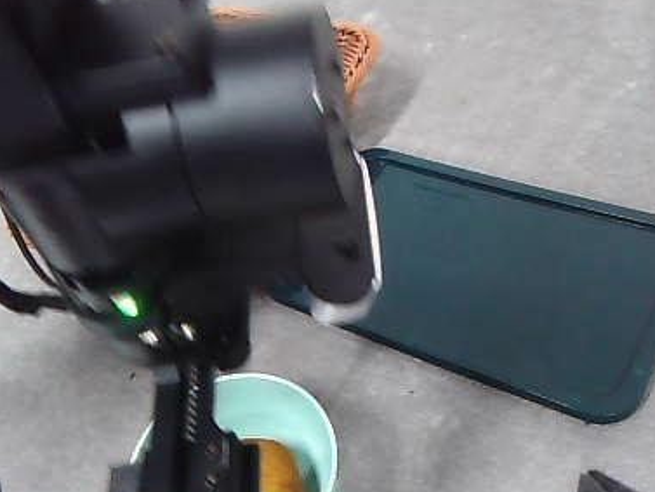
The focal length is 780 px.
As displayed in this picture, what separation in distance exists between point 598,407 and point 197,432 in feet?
0.83

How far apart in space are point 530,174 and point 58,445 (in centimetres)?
39.1

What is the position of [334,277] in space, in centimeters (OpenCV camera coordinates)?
(0.2, 1.1, 27.5)

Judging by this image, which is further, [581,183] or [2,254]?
[2,254]

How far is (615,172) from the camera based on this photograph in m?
0.58

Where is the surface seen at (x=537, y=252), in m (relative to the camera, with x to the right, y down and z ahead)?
(0.143, 0.005, 0.544)

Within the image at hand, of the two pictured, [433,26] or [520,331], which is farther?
[433,26]

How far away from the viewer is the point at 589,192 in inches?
22.70

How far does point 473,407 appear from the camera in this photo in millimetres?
477

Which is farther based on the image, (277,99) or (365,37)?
(365,37)

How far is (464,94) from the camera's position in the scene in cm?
67.6

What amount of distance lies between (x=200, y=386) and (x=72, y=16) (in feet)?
0.53

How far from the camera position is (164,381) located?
32.8cm

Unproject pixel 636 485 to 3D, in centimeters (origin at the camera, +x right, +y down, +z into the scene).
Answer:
(16.8, 13.1, 42.8)

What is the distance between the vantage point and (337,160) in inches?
9.11

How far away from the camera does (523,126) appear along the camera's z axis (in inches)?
25.01

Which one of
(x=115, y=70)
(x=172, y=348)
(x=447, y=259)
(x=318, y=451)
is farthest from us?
(x=447, y=259)

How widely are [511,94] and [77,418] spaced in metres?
0.43

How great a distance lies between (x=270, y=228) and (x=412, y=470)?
252 mm

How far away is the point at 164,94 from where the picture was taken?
0.22m

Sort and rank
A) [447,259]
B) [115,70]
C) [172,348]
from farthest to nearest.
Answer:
[447,259], [172,348], [115,70]

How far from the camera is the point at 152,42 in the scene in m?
0.22

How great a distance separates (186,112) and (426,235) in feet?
1.22
